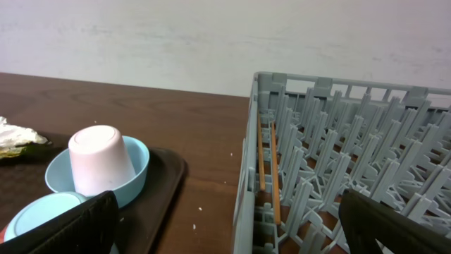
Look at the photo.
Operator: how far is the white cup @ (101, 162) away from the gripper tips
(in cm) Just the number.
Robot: 20.6
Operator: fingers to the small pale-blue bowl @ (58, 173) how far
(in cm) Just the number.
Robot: 27.3
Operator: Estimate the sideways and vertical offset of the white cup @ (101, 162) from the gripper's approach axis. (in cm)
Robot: 13.6 left, 7.0 down
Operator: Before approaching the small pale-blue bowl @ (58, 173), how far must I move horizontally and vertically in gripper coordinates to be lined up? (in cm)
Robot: 20.3 left, 9.7 down
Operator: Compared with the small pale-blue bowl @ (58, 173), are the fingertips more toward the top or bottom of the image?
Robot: bottom
